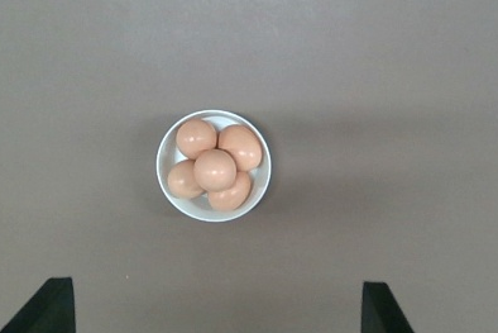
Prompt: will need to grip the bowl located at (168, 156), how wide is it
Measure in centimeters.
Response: about 12.0 cm

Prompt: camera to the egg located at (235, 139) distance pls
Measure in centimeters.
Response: about 50.7 cm

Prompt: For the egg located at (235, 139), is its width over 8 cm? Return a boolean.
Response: false

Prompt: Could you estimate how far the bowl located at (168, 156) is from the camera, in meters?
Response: about 0.522 m

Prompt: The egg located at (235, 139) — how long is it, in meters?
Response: about 0.053 m

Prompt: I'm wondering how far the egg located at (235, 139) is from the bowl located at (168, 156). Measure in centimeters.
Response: about 7.6 cm

